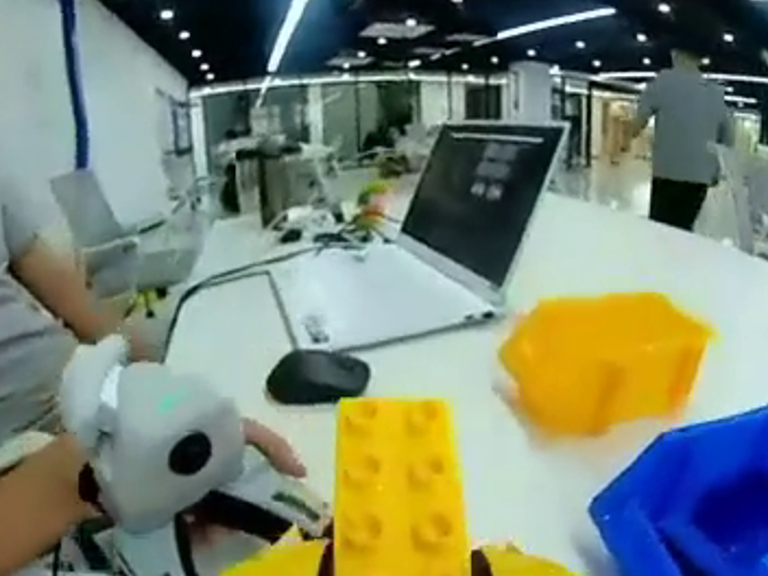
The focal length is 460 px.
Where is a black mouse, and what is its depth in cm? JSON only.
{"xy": [317, 374], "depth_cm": 41.2}
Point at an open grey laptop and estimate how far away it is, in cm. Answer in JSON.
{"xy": [437, 228], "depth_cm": 70.7}
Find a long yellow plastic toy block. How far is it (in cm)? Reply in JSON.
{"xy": [400, 513], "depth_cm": 11.3}
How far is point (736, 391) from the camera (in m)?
0.383
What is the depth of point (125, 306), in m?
1.634
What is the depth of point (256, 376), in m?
0.461
